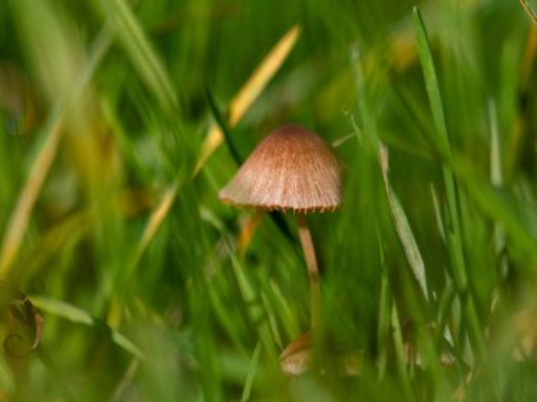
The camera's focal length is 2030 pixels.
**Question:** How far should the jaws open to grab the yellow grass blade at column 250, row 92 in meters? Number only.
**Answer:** 0.003

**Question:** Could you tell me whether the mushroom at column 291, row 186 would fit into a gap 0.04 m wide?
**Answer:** yes

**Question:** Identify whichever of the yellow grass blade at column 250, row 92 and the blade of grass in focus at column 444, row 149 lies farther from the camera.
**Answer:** yellow grass blade

